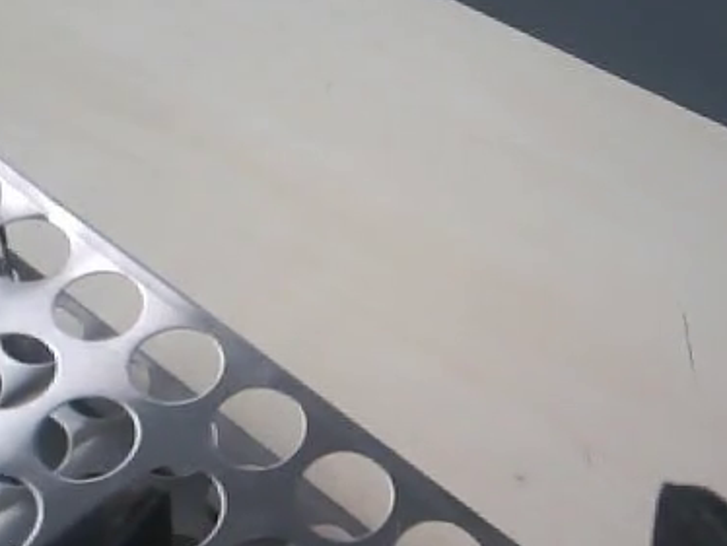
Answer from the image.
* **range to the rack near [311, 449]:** 22.0 centimeters
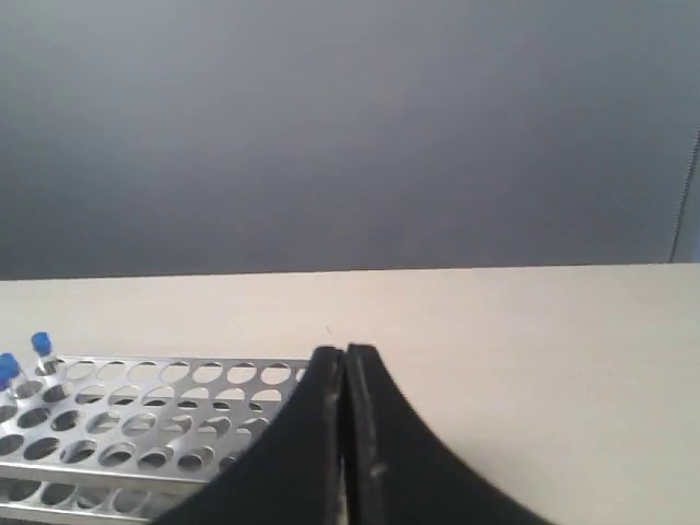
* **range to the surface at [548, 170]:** 88.5 centimeters
